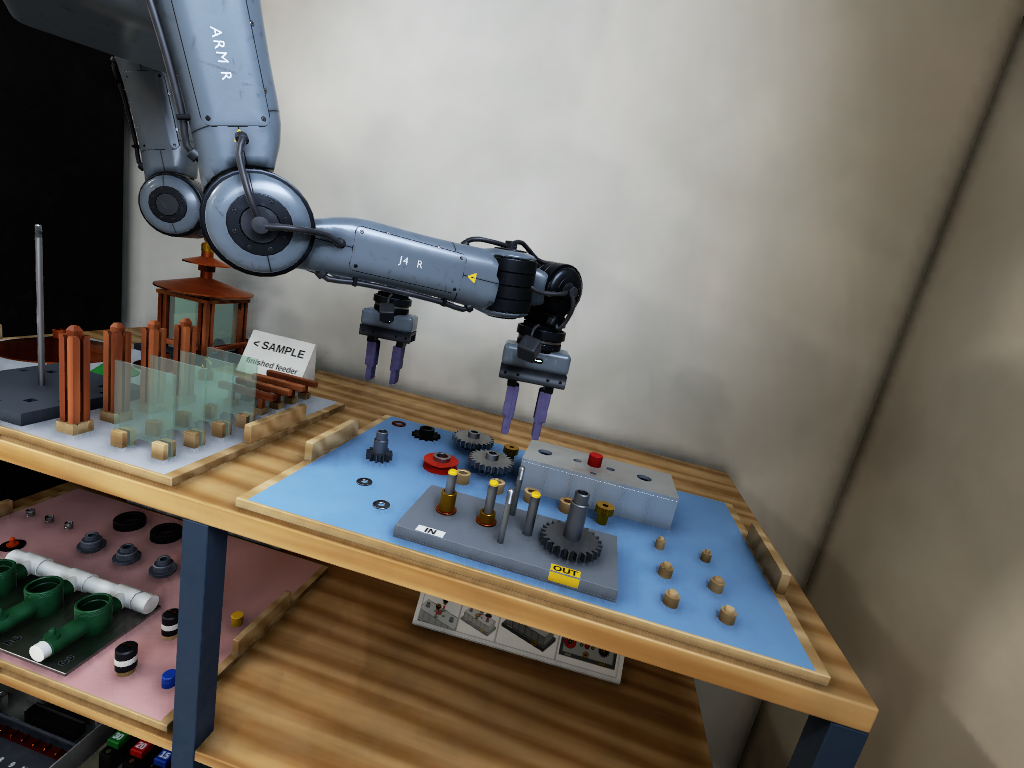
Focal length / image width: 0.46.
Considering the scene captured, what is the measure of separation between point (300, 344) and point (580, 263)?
0.661m

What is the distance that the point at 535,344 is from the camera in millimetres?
602

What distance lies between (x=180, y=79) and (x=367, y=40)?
2.704 feet

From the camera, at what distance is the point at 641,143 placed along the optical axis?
1.008 meters

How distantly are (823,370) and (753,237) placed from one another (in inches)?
12.44

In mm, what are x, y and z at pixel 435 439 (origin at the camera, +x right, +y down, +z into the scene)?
(-141, 102, 895)

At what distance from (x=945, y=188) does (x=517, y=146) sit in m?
0.834

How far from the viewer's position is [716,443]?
42.97 inches

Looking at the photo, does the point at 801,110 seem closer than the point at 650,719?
No

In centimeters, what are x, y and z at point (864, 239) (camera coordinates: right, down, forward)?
(69.8, -28.6, 96.3)

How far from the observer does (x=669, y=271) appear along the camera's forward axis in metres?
1.043

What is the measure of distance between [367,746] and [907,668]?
844 mm

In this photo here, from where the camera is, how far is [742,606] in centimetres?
57.5

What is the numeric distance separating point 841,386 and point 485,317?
78.0cm

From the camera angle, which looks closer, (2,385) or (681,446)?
(2,385)

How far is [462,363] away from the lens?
1172mm

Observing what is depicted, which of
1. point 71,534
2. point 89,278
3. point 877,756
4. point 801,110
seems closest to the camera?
point 877,756

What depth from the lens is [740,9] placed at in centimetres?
93.2

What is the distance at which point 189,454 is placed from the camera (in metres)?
0.666

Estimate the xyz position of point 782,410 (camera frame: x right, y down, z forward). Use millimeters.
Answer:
(585, 57, 1052)

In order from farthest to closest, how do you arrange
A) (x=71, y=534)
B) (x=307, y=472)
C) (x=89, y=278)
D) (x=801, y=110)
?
(x=89, y=278) > (x=71, y=534) > (x=801, y=110) > (x=307, y=472)

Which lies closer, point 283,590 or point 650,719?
point 650,719

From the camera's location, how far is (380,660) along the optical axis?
87.8 centimetres
